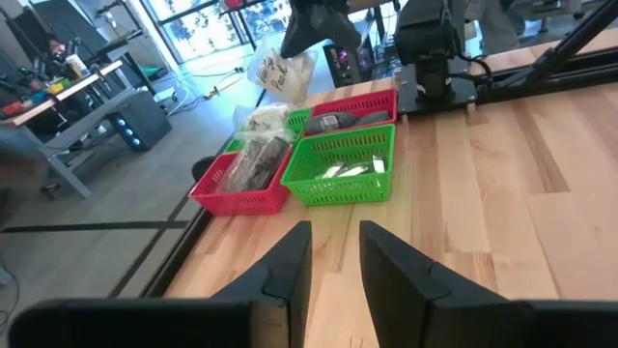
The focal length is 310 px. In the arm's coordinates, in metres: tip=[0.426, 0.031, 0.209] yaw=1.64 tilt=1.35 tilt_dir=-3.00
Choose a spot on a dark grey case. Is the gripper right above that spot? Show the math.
Dark grey case: pixel (337, 120)
Spot straight below the gripper: below the image
Gap right in the image ≈ -0.013 m
Gap up in the image ≈ 0.408 m
Image right, in the arm's axes = (cos(yaw), sin(yaw)) = (cos(1.64), sin(1.64)) = (-0.069, 0.998)
Image up, in the arm's axes = (-sin(yaw), cos(yaw)) = (-0.998, -0.069)
Move = gap right * image right + gap up * image up = -0.013 * (-0.069, 0.998) + 0.408 * (-0.998, -0.069) = (-0.406, -0.041) m
Goal = tip + move = (0.426, 0.031) + (-0.406, -0.041) = (0.020, -0.010) m
Length of the move = sqrt((-0.406)^2 + (-0.041)^2) = 0.408 m
Lined up (within 0.02 m)? 0.408 >= 0.02, so no
